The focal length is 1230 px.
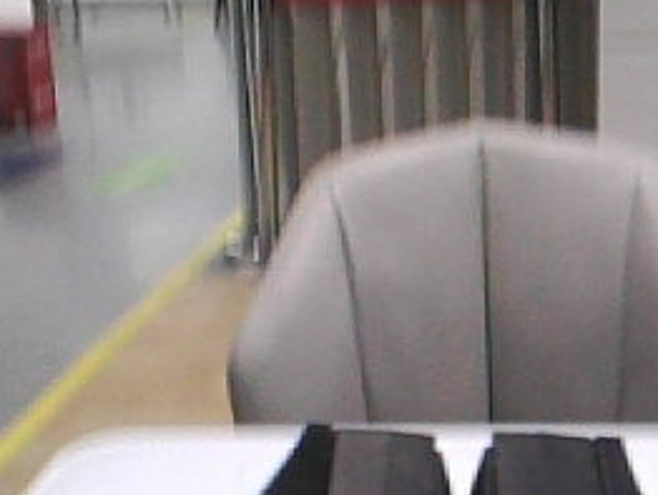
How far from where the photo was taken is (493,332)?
1205 millimetres

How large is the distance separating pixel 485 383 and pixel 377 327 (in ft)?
0.407

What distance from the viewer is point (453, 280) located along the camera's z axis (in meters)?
1.196

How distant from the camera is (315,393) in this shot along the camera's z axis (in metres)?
1.129

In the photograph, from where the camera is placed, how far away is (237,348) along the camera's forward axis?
111.5 centimetres

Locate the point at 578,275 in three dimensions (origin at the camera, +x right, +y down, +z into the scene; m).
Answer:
(0.241, 0.027, 1.172)

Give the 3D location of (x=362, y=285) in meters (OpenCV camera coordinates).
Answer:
(0.032, 0.036, 1.178)

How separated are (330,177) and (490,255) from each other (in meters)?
0.175

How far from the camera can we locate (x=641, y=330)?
114.0 centimetres

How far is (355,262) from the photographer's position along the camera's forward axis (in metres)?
1.178

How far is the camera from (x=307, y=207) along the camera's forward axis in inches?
47.26

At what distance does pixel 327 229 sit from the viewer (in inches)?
46.50

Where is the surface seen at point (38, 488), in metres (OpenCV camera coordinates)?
(-0.196, 0.165, 0.875)

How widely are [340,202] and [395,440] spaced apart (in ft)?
3.548

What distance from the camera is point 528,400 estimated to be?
1.195 metres
